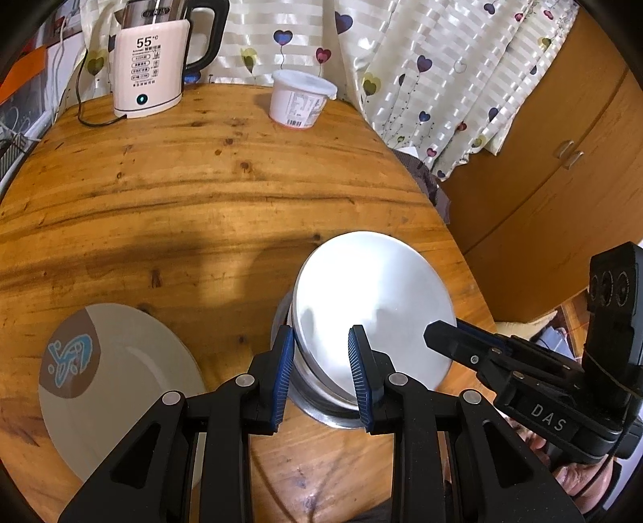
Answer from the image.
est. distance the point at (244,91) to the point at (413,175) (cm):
59.4
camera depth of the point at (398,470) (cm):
4.5
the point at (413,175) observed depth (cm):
75.9
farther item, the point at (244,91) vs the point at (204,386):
point at (244,91)
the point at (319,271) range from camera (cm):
14.6
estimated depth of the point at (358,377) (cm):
8.9
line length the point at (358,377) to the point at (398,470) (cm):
4.5
